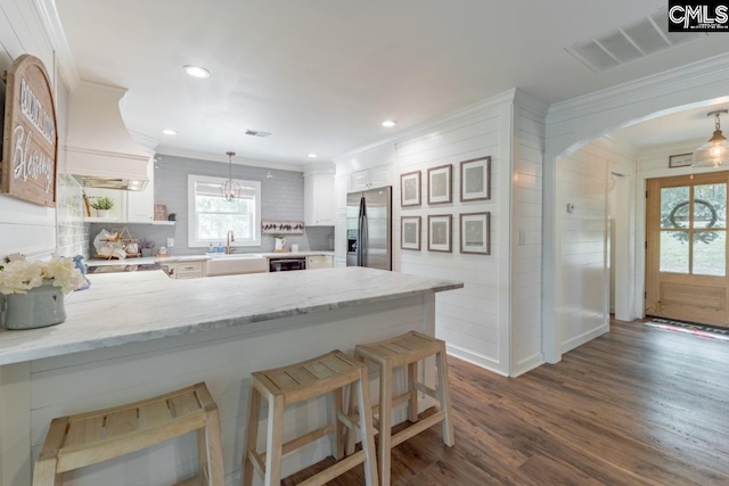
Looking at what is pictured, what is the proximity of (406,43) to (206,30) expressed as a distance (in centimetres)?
123

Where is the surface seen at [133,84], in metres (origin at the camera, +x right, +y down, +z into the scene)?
(-1.89, -1.30, 2.60)

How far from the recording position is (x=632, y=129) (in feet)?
12.0

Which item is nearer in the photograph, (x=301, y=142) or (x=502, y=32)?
(x=502, y=32)

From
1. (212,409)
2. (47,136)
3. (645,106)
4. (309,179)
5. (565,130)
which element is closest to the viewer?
(212,409)

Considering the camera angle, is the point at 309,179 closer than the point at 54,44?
No

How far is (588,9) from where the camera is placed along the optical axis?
1739mm

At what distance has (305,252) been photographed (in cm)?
588

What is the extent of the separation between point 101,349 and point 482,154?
3.11 metres

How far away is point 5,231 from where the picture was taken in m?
1.26

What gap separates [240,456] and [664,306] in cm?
586

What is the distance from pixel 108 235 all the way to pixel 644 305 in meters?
7.48

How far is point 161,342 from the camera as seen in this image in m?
1.31

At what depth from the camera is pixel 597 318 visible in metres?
3.92

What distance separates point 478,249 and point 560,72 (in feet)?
5.17

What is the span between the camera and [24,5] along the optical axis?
148cm

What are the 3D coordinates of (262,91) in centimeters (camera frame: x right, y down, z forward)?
(-88, -131, 274)

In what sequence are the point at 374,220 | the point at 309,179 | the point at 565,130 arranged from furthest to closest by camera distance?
the point at 309,179, the point at 374,220, the point at 565,130

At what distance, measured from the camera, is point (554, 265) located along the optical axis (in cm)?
309

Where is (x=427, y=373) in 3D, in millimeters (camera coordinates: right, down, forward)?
(456, 946, 2291)

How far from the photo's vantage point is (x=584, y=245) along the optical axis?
3.63 metres

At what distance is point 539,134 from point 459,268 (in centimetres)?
152

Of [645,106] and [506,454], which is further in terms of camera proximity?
[645,106]
